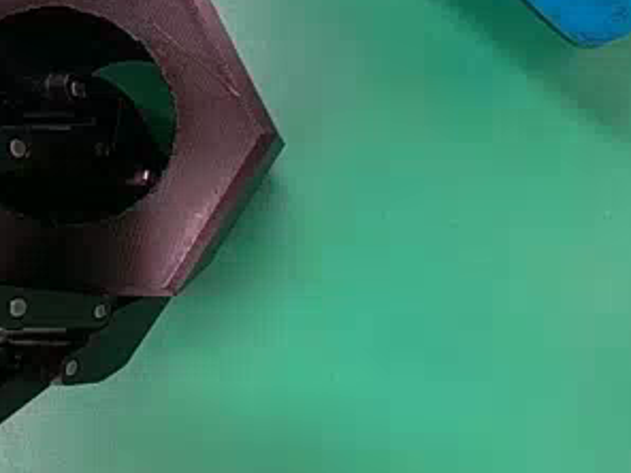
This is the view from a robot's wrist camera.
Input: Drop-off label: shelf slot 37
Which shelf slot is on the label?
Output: The label says shelf slot 37.
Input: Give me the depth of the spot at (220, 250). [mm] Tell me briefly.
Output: It's roughly 182 mm from the lens.
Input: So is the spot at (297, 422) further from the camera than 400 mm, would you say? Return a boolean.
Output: False
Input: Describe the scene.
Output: A dark gripper on the left is at a dull purplish-brown angular object with a large round hole. The surface below is plain green. Part of a blue object shows in the top right corner.
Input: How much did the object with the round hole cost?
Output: Can't tell from the photo.
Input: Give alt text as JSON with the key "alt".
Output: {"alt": "Black gripper at an angular purplish-brown object with a round hole, above a green surface"}
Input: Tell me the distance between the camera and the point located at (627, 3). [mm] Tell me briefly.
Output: 191 mm or so.
